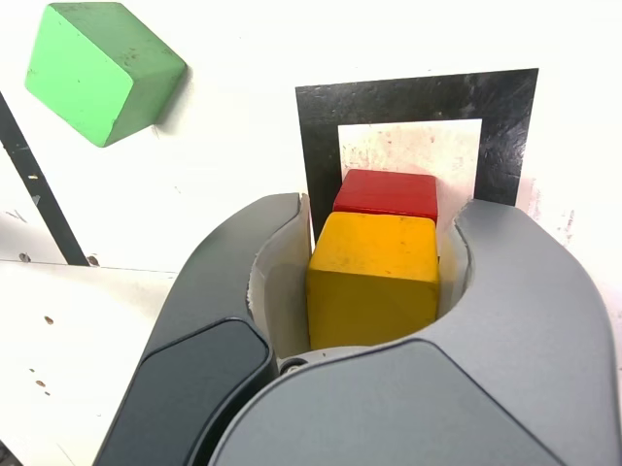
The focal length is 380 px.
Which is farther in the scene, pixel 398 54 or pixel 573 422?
pixel 398 54

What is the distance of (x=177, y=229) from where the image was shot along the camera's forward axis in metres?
0.23

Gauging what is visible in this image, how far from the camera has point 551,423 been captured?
0.05m

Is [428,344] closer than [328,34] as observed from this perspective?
Yes

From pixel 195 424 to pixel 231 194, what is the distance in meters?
0.16

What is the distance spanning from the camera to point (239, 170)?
19.9 centimetres

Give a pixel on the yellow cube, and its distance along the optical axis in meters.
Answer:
(373,280), 0.114 meters

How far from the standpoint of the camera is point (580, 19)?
0.13 meters

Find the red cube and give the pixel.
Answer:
(388, 194)

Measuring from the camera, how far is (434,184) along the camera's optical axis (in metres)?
0.17

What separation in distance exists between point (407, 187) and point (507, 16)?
0.236ft

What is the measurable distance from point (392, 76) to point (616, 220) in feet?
0.39

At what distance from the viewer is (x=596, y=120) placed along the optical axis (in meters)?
0.15

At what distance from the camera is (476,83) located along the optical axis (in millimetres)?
151

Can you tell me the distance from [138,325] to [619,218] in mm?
307

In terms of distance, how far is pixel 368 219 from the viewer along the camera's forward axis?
139 millimetres

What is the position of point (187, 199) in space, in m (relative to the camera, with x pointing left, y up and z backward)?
(0.069, 0.020, -0.217)

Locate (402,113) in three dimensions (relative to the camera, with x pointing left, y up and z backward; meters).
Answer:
(-0.041, 0.052, -0.164)

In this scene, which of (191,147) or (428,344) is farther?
(191,147)
